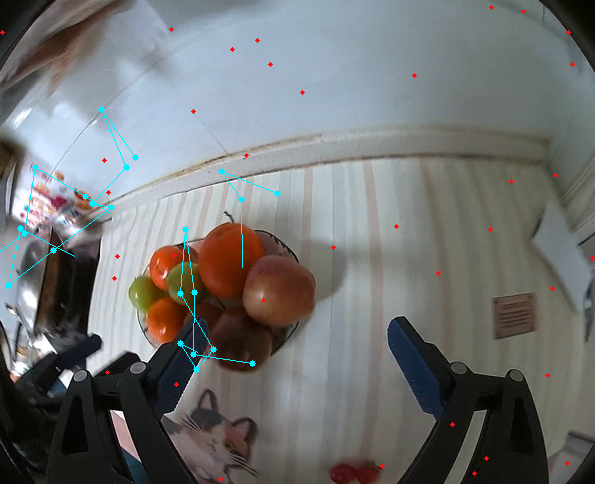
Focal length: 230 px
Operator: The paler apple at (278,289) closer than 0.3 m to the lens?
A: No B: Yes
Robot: B
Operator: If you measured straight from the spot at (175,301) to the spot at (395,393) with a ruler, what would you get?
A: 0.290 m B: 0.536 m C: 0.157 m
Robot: A
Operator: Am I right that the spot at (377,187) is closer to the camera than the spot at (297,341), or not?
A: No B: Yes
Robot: A
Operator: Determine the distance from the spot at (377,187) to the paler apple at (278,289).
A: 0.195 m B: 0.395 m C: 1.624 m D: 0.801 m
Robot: A
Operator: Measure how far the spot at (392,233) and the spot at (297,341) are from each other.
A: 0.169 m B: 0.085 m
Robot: A
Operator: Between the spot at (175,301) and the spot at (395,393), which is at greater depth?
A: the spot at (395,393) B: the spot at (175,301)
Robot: B
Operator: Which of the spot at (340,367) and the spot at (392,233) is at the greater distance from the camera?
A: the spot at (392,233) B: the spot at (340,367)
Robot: A
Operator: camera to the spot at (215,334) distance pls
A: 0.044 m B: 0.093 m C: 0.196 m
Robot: C
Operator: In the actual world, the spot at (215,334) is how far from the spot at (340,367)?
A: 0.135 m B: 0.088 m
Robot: A
